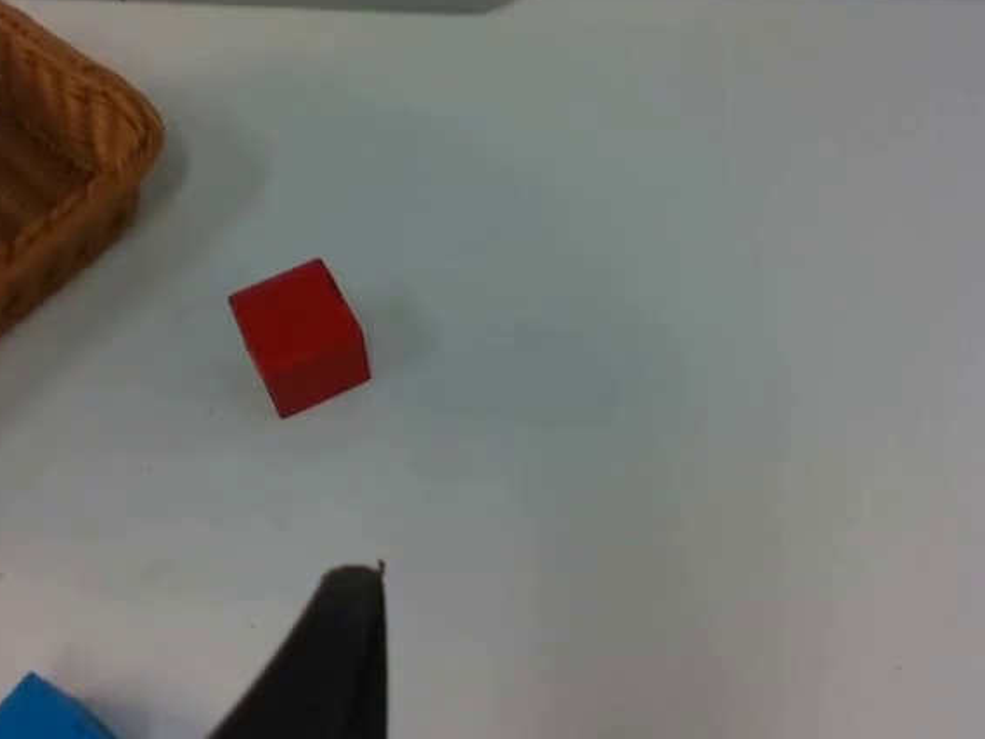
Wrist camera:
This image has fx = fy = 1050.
depth at the blue cube seen at <38, 710> (millimeters):
404
the red cube seen at <302, 336> - width (millimeters):
51
viewer distance to the red cube seen at <302, 336> (millimeters):
483
